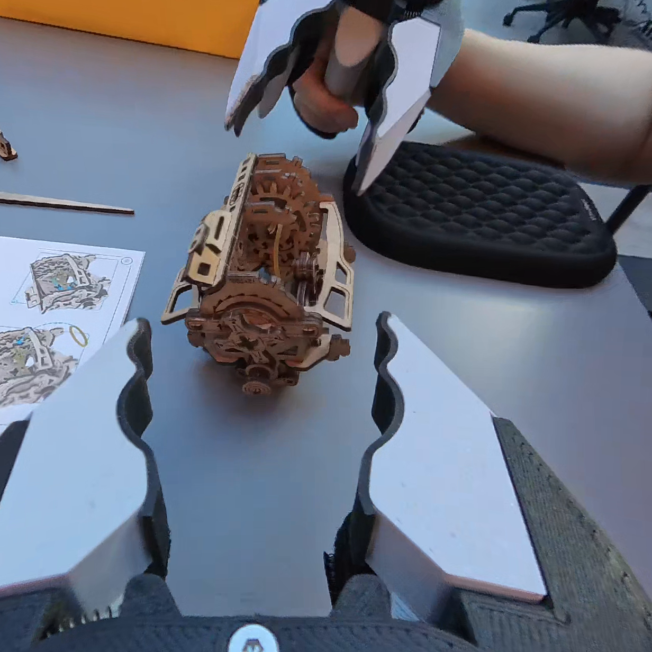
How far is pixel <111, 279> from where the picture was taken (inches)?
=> 8.9in
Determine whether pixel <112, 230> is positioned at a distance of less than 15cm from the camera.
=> no
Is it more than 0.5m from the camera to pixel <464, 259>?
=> no
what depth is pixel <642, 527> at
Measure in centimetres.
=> 20.6cm
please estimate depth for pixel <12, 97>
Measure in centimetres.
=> 31.8cm
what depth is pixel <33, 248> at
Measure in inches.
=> 9.0in
